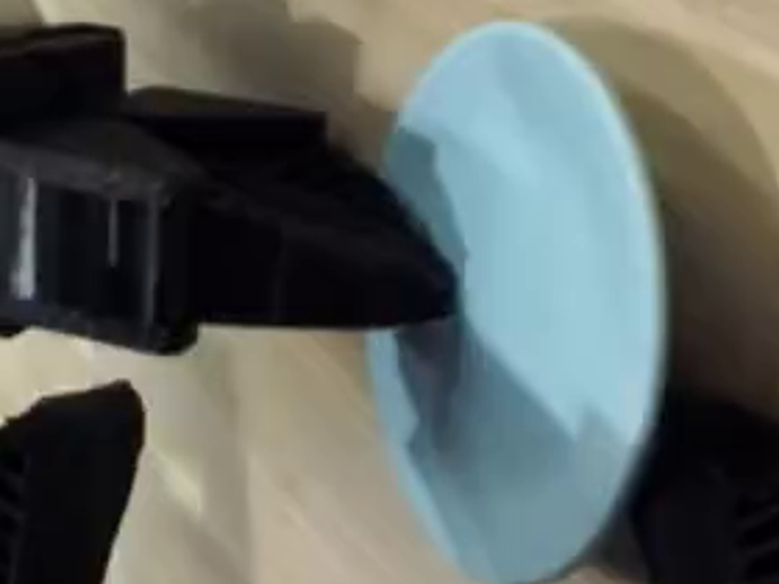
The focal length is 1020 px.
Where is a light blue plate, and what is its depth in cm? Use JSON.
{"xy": [516, 387], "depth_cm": 20.8}
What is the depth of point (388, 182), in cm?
25.0
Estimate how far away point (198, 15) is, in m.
0.316
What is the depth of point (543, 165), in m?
0.195
